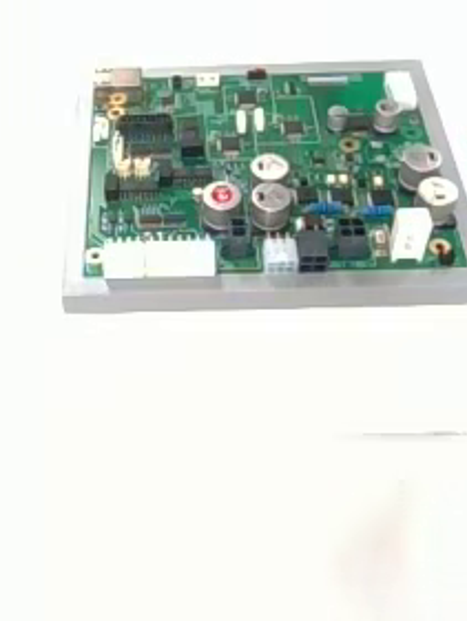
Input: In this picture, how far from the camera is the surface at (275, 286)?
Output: 0.412 m
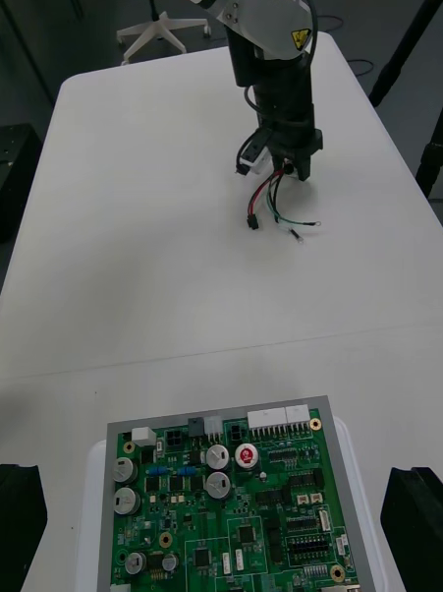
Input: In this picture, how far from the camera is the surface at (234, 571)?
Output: 0.276 m
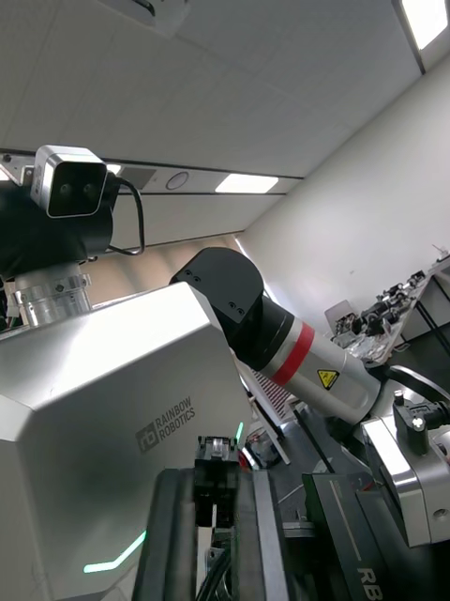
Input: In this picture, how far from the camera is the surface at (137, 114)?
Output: 2.521 m
